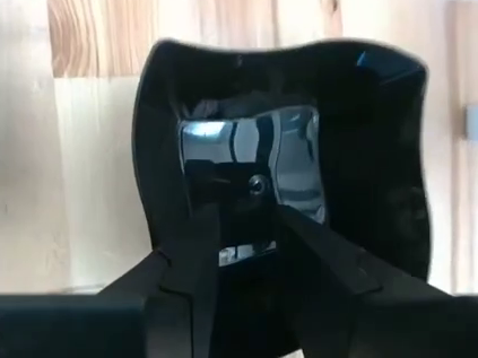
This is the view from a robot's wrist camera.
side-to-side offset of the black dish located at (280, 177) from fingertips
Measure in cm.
right: 1.2
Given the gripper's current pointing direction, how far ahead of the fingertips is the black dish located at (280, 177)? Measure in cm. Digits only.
2.0
